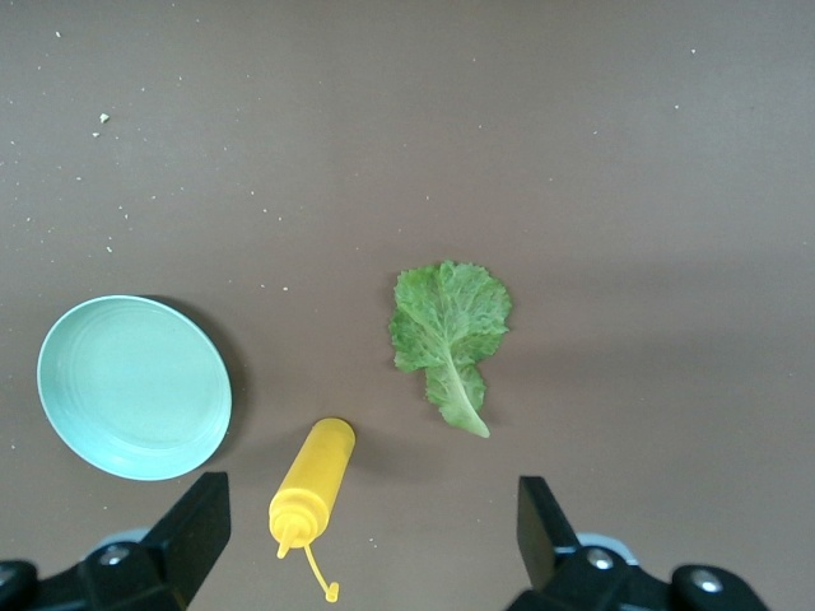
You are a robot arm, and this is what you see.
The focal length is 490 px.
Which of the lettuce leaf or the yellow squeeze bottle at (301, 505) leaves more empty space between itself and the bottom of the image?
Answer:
The lettuce leaf
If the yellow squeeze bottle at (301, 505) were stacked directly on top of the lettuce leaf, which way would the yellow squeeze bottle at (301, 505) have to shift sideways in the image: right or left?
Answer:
Right
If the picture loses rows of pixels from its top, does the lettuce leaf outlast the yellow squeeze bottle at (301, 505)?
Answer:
No
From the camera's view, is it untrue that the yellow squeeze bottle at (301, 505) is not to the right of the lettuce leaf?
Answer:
No
